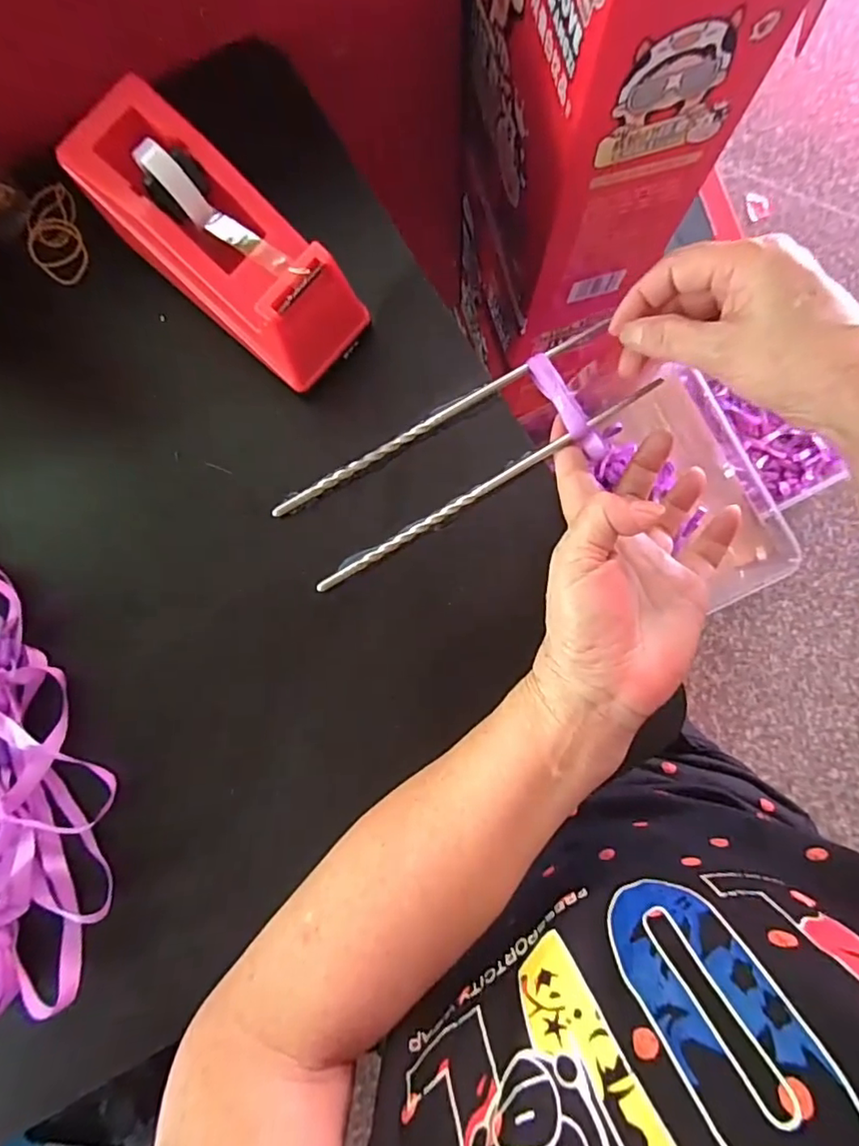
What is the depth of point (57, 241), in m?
0.34
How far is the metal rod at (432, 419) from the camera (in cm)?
32.1
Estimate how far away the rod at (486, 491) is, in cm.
31.6
